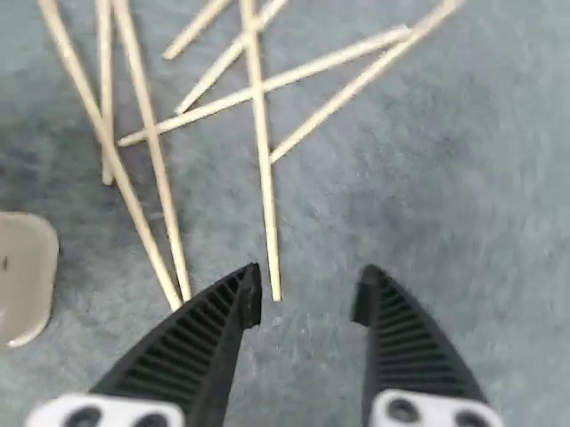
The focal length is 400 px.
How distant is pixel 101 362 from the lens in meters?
0.229

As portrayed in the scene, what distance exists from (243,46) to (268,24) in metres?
0.022

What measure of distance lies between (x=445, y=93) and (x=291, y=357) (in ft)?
0.630

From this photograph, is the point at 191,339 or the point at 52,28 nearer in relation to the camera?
the point at 191,339

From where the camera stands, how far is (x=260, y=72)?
0.245 meters

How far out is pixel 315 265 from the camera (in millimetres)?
245

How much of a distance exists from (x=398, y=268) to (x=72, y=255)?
0.193m

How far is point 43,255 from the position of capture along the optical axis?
0.225 m

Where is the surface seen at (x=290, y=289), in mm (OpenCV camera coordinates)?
(0, 45, 243)

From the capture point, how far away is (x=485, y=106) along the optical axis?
262 mm

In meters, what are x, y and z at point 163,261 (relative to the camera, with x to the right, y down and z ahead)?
(-0.075, 0.027, 0.234)

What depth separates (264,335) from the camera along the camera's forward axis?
0.240m

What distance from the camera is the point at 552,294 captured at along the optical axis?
26.2cm

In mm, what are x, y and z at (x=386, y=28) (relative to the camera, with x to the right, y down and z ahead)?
(60, -119, 257)

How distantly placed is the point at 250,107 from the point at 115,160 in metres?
0.084

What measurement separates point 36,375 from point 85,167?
12.0 centimetres

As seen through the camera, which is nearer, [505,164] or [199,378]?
[199,378]

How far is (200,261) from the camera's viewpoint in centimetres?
23.7

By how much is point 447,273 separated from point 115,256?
0.662 ft

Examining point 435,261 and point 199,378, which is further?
point 435,261

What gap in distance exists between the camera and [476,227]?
25.8 cm
